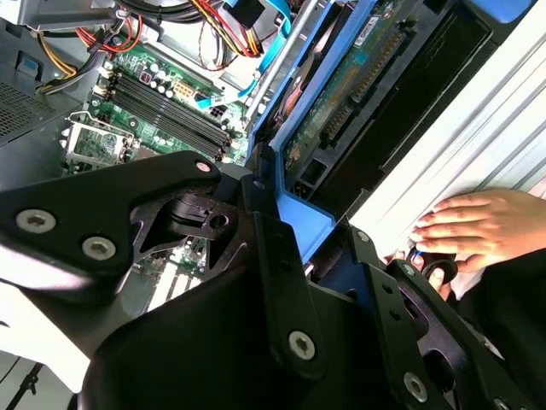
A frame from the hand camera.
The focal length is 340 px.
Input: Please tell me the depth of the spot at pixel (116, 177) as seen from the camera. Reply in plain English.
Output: The spot at pixel (116, 177) sits about 8.5 cm away.
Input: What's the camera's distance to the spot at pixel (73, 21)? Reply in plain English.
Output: 25.0 cm or so.
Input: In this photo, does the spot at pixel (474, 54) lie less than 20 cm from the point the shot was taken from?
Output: Yes
